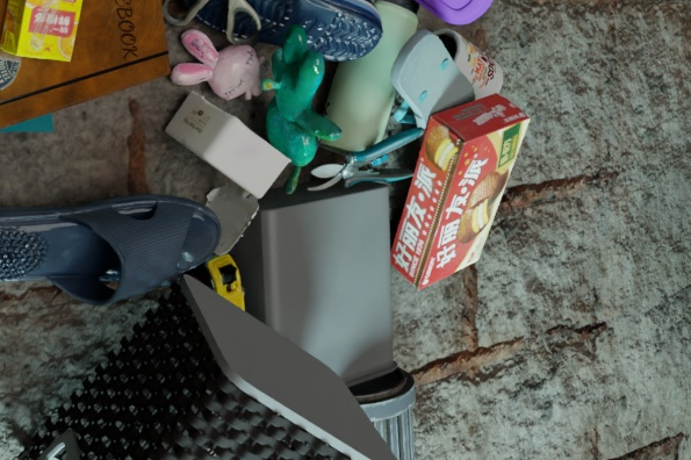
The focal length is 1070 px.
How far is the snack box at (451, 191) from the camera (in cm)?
128.9
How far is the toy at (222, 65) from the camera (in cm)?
113.3
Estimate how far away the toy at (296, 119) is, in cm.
112.3
